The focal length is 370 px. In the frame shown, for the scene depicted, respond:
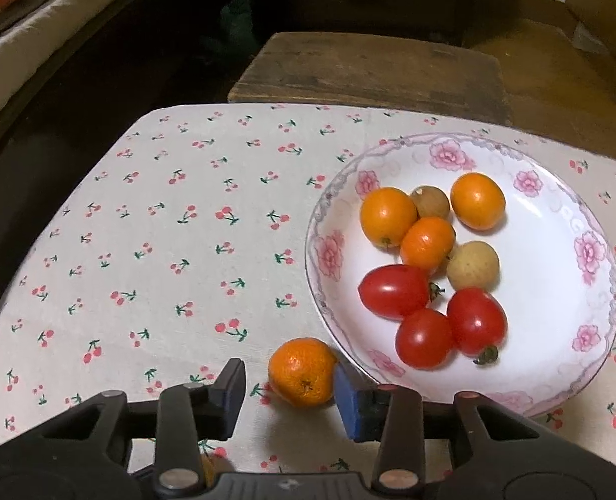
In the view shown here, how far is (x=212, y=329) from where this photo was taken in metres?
0.207

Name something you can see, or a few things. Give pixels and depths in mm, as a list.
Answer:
- wooden stool (370,68): 352 mm
- cloth-covered table (159,234): 254 mm
- flowered white plate (606,284): 164 mm
- small orange (302,372): 157 mm

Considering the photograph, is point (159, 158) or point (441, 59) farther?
point (441, 59)

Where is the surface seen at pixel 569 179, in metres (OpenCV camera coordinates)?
(0.207, -0.061, 0.240)

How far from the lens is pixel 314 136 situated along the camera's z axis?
29.8 cm

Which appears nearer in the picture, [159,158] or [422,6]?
[159,158]

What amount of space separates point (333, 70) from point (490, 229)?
236mm

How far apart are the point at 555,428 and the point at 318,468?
13.1 cm

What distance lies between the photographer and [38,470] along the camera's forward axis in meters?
0.044

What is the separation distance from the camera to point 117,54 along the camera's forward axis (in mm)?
406

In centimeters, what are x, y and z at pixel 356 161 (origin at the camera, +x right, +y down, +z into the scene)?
(3.0, -5.6, 22.9)

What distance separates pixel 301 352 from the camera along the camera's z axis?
0.163 metres

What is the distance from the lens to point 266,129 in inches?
12.22

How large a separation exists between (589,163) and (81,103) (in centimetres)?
52.4

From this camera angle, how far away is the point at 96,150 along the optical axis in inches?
15.51

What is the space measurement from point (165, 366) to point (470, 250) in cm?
18.2

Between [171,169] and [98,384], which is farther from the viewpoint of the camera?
[171,169]

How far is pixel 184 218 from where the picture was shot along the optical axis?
0.261m
